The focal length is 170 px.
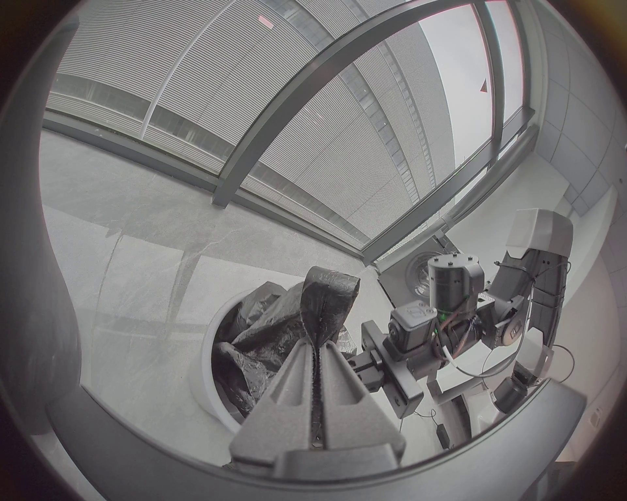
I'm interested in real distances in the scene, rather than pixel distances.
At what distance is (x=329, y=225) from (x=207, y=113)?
98.9cm

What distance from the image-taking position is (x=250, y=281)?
541mm

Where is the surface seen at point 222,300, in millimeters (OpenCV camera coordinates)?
(-252, 137, 421)

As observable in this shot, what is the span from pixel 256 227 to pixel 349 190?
631 mm

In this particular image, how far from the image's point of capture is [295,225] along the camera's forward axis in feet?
3.33

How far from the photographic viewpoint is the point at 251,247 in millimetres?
652

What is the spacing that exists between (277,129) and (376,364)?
0.70 m

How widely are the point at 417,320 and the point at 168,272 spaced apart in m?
0.51

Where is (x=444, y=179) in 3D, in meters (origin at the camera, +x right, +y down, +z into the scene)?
(1.202, -0.658, 1.244)

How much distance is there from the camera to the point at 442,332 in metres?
0.13

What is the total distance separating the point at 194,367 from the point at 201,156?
0.76m

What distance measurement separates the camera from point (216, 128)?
52.6 centimetres

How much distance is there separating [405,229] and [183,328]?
1685 millimetres

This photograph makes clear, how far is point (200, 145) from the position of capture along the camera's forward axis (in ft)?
1.81

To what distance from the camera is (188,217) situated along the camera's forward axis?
49.6 cm

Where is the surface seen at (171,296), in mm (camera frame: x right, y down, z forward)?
(-336, 107, 321)

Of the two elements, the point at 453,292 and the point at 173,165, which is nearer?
the point at 453,292

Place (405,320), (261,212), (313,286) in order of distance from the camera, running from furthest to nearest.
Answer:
(261,212), (405,320), (313,286)

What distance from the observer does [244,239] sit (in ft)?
2.14

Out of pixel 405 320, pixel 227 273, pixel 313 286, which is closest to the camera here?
pixel 313 286

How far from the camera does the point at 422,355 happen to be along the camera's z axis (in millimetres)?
131

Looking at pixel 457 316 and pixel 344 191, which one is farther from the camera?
pixel 344 191

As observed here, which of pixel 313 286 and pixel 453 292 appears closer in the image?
pixel 313 286
